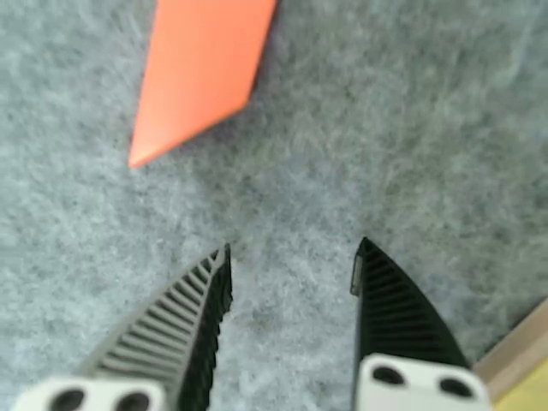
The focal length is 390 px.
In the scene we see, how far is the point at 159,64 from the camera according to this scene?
0.09m

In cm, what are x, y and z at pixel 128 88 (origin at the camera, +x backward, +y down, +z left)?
(-10.4, -3.2, 3.8)

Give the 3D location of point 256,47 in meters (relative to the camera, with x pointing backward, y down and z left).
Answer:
(-0.092, -0.038, 0.004)

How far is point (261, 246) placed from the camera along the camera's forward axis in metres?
0.12

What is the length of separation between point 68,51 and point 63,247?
0.195 ft

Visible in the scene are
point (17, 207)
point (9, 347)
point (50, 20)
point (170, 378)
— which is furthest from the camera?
point (9, 347)

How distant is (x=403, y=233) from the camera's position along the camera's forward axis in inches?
4.89

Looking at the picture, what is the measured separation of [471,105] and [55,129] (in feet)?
0.38

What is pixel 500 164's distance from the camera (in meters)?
0.12

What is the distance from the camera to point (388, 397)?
66 millimetres

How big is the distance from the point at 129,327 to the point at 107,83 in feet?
0.21

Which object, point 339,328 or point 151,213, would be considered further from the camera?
point 339,328

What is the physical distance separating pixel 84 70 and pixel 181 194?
4.2 cm

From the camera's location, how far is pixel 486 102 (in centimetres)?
10.8

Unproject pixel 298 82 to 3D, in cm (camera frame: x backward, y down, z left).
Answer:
(-10.4, -3.4, -0.7)

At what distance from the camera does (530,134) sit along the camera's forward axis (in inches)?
4.41

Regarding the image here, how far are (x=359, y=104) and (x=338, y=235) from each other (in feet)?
0.14

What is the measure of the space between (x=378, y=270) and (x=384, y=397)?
4.3cm

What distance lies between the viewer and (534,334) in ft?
0.43

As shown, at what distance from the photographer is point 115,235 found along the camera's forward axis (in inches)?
4.79

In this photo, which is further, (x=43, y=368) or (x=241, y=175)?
(x=43, y=368)

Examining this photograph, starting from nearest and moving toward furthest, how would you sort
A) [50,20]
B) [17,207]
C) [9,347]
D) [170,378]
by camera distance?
[170,378] → [50,20] → [17,207] → [9,347]

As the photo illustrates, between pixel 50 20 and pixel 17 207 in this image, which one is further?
pixel 17 207
